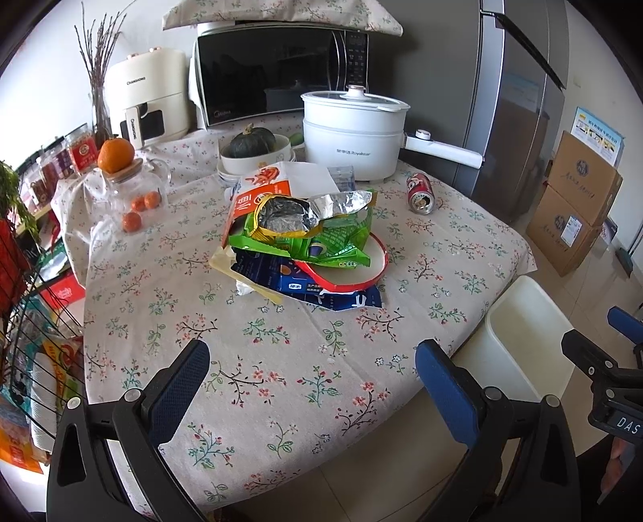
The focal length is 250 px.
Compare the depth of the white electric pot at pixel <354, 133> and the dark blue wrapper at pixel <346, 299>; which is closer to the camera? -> the dark blue wrapper
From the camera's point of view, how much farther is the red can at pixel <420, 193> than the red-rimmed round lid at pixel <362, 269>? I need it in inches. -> roughly 5.1 in
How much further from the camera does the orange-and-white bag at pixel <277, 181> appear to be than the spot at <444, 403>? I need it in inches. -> roughly 9.0 in
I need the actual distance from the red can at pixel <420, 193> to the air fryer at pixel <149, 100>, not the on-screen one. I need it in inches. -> roughly 26.4 in
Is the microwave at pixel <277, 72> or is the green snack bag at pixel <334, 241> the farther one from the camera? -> the microwave
